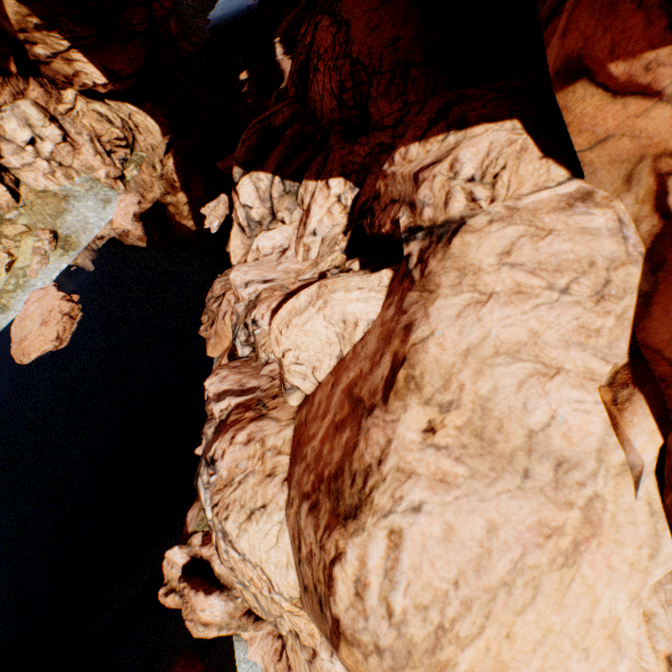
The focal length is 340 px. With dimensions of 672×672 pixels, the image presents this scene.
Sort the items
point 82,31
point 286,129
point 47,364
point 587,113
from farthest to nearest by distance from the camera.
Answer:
point 82,31 > point 47,364 > point 286,129 > point 587,113

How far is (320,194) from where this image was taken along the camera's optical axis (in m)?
11.8

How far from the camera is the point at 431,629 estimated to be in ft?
11.2

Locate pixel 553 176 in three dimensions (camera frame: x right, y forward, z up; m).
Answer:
(3.41, 5.31, 2.50)

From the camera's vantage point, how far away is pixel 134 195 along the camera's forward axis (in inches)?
982

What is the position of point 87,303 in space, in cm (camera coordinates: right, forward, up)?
(-1447, 1975, 189)

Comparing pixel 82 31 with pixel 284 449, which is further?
pixel 82 31

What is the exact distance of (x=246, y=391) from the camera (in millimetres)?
8486

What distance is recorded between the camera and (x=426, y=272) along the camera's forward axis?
5452mm

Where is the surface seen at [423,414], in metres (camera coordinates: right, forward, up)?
(1.07, 4.13, -0.96)

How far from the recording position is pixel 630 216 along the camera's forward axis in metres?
4.57

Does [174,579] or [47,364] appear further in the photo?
[47,364]

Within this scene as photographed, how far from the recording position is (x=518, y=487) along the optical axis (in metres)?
3.71

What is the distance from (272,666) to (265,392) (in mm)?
7999

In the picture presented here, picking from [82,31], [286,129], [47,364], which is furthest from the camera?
[82,31]

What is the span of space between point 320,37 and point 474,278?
40.3 ft

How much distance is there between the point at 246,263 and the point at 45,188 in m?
21.1

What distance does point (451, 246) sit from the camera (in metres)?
5.30

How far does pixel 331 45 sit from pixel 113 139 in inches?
872

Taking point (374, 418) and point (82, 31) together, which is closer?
point (374, 418)

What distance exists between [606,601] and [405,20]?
46.3 feet

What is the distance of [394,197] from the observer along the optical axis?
24.5ft

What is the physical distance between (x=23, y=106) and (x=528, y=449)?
32023 millimetres
